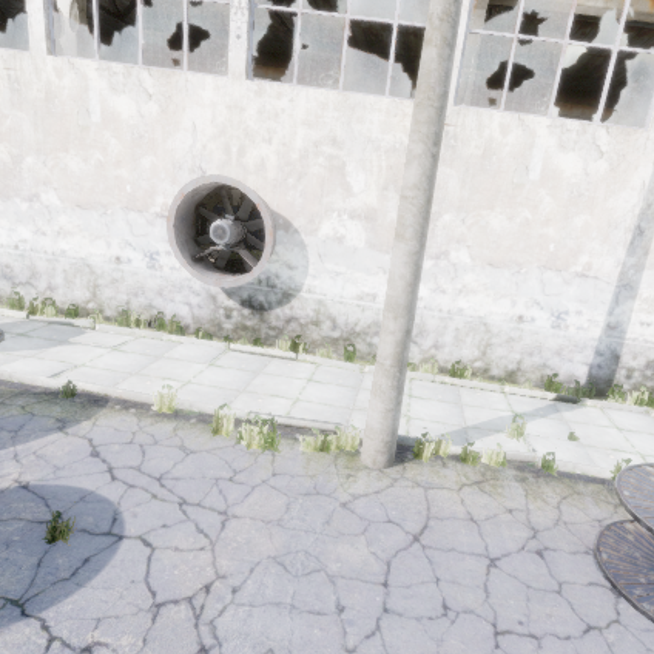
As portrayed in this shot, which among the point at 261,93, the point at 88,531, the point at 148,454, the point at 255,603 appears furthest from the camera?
the point at 261,93

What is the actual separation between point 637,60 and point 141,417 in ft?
75.5

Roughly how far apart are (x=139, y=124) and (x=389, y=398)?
323 inches

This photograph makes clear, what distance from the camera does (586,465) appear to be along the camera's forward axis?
7.04 metres

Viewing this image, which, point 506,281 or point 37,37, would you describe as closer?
point 506,281

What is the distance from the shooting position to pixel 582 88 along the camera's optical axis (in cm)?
2464

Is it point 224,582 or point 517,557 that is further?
point 517,557

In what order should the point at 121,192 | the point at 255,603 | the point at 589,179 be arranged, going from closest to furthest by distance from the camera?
the point at 255,603
the point at 589,179
the point at 121,192

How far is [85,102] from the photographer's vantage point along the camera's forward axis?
11.0m

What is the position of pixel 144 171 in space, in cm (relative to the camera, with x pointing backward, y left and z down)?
(-1112, 380, -322)

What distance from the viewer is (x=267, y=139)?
10.5 m

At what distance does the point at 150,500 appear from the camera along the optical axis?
224 inches

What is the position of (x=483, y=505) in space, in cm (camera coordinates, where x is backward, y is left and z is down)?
(-606, -204, 232)

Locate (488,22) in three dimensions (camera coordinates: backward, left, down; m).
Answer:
(-16.52, -5.34, -9.87)

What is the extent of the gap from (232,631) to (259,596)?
1.42ft

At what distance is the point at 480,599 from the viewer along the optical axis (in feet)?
14.8

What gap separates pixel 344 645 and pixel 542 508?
3447 mm

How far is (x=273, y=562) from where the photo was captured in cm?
485

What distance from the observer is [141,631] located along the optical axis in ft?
13.1

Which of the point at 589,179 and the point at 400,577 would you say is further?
the point at 589,179

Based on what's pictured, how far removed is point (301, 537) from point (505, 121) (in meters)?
8.43

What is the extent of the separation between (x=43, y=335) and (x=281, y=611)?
8.76 m

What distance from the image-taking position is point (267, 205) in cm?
1077
